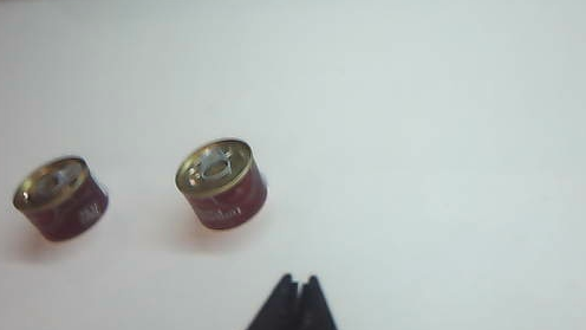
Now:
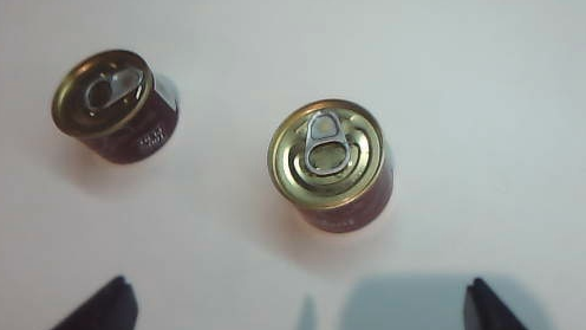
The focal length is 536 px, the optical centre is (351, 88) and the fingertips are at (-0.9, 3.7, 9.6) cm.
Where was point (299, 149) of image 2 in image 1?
[198, 170]
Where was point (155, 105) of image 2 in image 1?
[91, 186]
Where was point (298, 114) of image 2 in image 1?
[195, 154]
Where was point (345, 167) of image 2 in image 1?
[227, 172]
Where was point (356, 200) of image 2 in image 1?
[236, 185]
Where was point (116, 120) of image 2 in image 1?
[63, 193]
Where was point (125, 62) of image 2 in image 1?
[68, 162]
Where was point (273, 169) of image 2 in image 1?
[181, 184]
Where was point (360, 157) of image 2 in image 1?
[237, 165]
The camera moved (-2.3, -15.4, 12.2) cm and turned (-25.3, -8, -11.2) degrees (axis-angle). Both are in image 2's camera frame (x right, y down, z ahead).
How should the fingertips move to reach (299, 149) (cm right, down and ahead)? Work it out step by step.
Match in image 1: (198, 170)
Lens distortion: small
With the camera's turn undone = (198, 170) rotated by (25.3, 8, 11.2) degrees = (283, -95)
Shift in y = -95 - 149 = -244 px
Pixels from centre = -95 - 88 = -183 px
Depth = (focal length × move down - pixels from centre × move ahead) / shift = (536 × (-15.4) - (-183) × 12.2) / (-244) = (-8254.4 - (-2232.6)) / (-244) = -6021.8 / (-244) = 24.7 cm
Right of the camera = (x - centre x) × depth / focal length = (299 - 351) × 24.7 / 536 = -2.4 cm
Down from the camera = (y - centre y) × depth / focal length = (149 - 88) × 24.7 / 536 = 2.8 cm
From the fingertips = (right, down, depth) - fingertips = (-2.4, 2.8, 24.7) - (-0.9, 3.7, 9.6) = (-1.5, -0.9, 15.1) cm
Between the fingers? no
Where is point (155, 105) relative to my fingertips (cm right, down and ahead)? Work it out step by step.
Match in image 1: (91, 186)
Lens distortion: small
With the camera's turn undone = (91, 186) rotated by (25.3, 8, 11.2) degrees = (181, -98)
Shift in y = -98 - 105 = -203 px
Pixels from centre = -98 - 88 = -186 px
Depth = (focal length × move down - pixels from centre × move ahead) / shift = (536 × (-15.4) - (-186) × 12.2) / (-203) = (-8254.4 - (-2269.2)) / (-203) = -5985.2 / (-203) = 29.5 cm
Right of the camera = (x - centre x) × depth / focal length = (155 - 351) × 29.5 / 536 = -10.8 cm
Down from the camera = (y - centre y) × depth / focal length = (105 - 88) × 29.5 / 536 = 0.9 cm
From the fingertips = (right, down, depth) - fingertips = (-10.8, 0.9, 29.5) - (-0.9, 3.7, 9.6) = (-9.9, -2.8, 19.9) cm
Between the fingers? no
